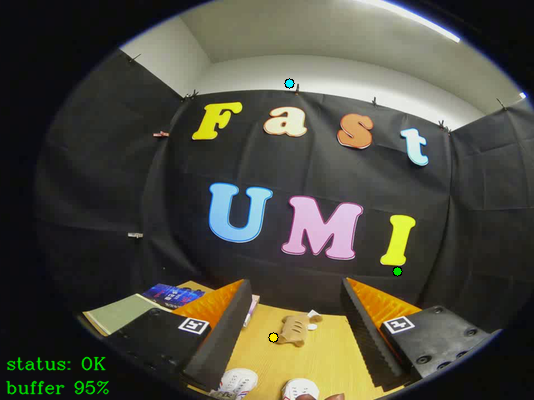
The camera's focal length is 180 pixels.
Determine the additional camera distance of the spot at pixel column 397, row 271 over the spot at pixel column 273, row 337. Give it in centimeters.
23.5
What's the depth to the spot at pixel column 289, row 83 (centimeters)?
107.7
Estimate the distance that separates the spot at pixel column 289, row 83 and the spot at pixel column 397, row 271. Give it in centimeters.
156.0
